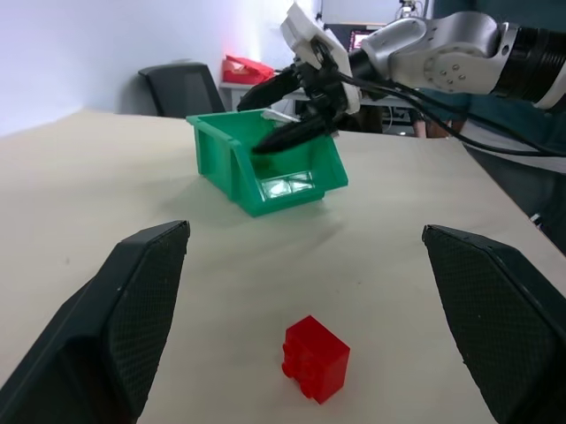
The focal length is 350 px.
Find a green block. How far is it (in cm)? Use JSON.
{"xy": [271, 183], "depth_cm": 38.4}
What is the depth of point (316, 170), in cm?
43.1
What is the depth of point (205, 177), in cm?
45.9
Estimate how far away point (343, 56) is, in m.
0.322
